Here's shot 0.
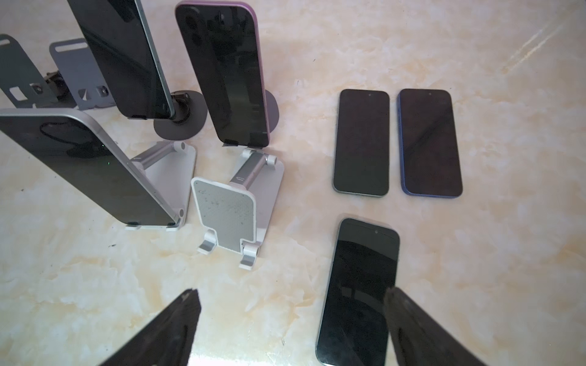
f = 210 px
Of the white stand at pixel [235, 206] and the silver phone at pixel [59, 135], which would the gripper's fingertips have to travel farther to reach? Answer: The silver phone
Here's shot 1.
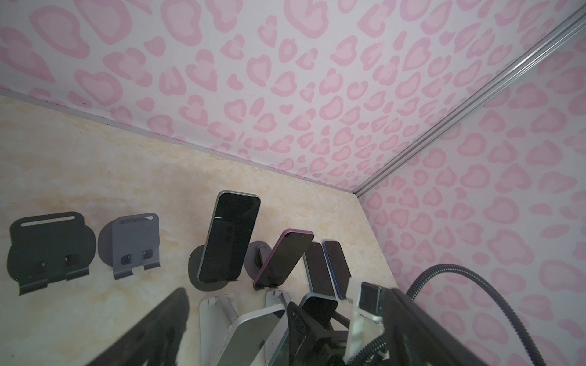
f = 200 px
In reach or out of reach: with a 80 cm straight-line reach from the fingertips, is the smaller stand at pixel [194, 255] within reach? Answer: Yes
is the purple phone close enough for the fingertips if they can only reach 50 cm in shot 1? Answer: Yes
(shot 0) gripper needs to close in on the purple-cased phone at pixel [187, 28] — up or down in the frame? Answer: Up
